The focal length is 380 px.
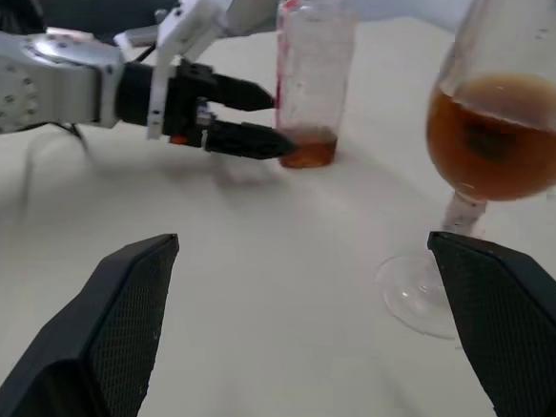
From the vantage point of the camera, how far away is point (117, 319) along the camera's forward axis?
64 mm

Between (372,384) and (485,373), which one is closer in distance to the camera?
(485,373)

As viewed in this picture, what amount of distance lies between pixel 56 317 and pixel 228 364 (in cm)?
14.3

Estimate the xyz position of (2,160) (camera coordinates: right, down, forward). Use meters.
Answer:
(-0.247, -0.043, 0.325)

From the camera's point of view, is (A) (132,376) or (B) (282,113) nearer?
(A) (132,376)

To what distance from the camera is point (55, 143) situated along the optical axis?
13.61 inches

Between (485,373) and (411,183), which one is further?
(411,183)

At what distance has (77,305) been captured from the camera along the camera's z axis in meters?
0.063

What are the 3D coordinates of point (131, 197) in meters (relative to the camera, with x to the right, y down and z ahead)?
(-0.116, -0.009, 0.292)

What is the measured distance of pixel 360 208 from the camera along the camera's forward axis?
0.952 ft

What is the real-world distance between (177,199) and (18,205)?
4.86 inches

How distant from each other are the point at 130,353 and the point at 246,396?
0.126 m

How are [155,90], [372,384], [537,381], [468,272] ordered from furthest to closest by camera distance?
[155,90], [372,384], [468,272], [537,381]

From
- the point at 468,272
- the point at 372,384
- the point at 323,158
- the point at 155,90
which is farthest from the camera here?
the point at 323,158

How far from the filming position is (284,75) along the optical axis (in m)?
0.284

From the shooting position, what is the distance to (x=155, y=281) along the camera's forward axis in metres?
0.084

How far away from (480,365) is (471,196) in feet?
0.367

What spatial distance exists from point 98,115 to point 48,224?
0.088 metres

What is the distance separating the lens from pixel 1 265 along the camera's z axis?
0.238 metres

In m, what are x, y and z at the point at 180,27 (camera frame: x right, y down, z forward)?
(-0.063, -0.117, 0.239)

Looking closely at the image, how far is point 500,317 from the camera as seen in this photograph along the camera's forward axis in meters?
0.075

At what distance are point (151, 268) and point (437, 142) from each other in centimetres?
14.1

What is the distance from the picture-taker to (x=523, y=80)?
0.140m
